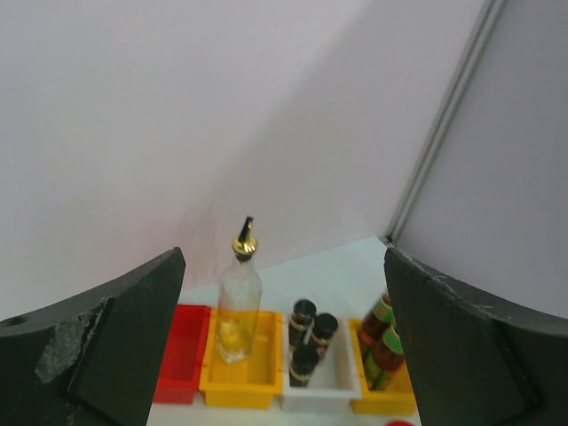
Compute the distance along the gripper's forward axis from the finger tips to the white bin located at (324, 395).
approximately 37 mm
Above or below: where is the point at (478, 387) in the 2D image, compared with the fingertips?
below
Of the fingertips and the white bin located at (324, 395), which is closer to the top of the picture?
the fingertips
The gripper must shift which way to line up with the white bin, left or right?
right
